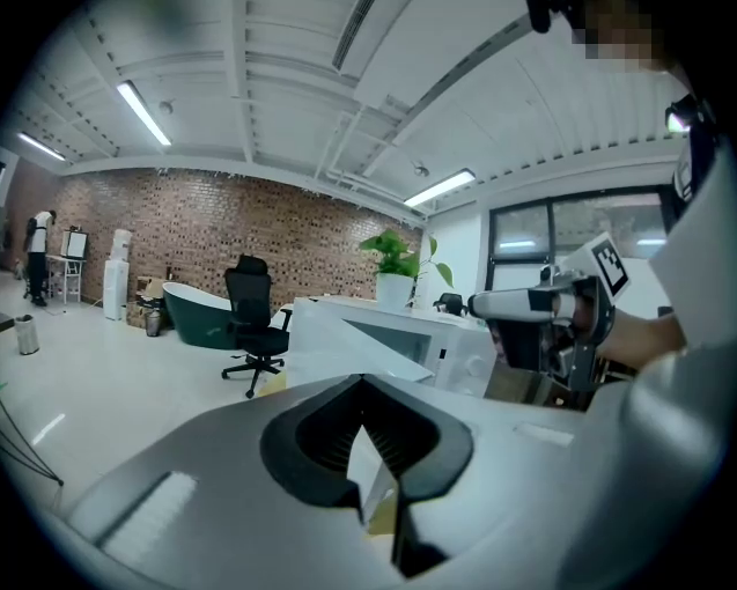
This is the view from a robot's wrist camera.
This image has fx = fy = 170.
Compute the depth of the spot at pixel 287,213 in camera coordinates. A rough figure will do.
8 feet
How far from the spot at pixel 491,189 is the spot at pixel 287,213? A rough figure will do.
10 feet
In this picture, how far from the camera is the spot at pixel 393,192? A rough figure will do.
9 feet
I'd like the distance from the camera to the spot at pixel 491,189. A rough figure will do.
7 feet
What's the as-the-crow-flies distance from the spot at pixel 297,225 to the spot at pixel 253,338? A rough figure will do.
6 feet
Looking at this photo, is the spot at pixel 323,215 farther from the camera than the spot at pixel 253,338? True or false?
true
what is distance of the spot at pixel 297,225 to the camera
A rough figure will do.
8 feet
